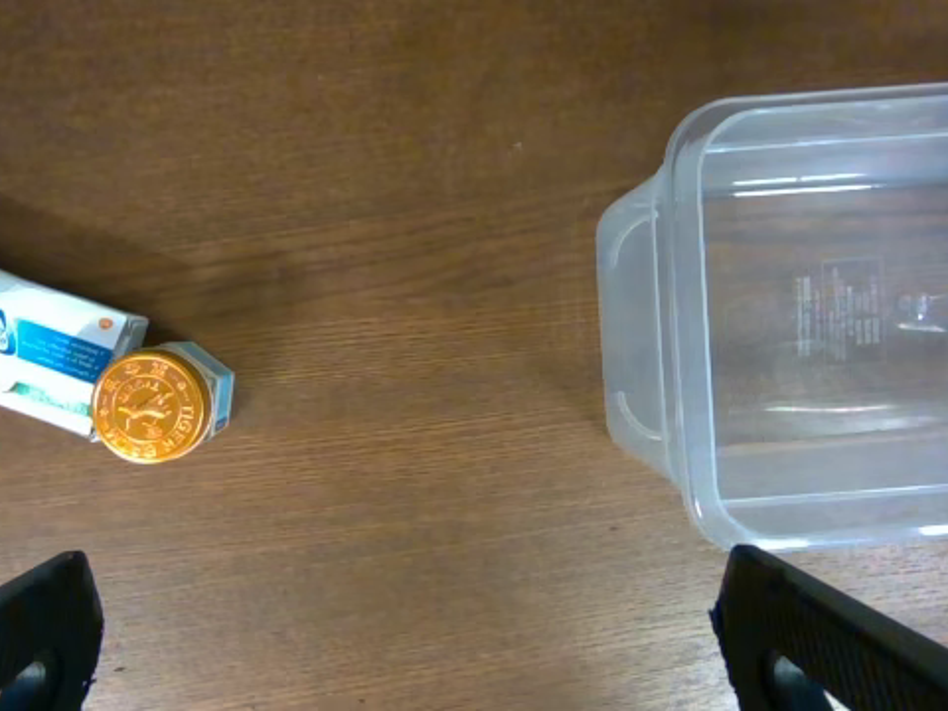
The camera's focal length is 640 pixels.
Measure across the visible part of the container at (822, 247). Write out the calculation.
Real size ≈ 13.1 cm
Edges: (816, 94), (841, 544)
Size in pixels = √((841 - 816)² + (544 - 94)²) = 451 px
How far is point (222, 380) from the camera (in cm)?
24.6
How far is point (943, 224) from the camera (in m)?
0.289
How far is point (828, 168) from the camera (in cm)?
28.3
